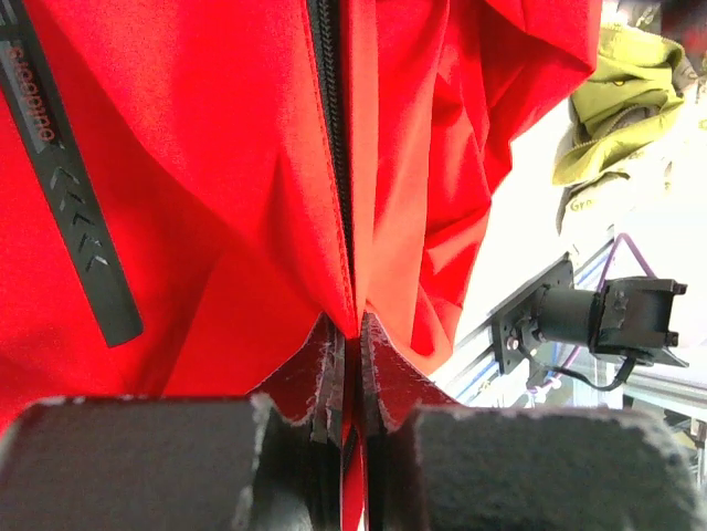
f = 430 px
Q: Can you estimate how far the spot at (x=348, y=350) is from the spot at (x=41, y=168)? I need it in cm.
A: 12.7 centimetres.
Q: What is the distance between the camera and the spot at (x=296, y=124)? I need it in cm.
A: 10.1 centimetres.
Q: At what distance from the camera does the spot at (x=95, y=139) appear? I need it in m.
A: 0.154 metres.
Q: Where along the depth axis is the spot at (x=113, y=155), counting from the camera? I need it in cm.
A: 15.8 centimetres.
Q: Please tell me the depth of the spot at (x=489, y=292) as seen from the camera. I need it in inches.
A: 16.9 inches.
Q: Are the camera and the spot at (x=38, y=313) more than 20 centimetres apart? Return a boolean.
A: False
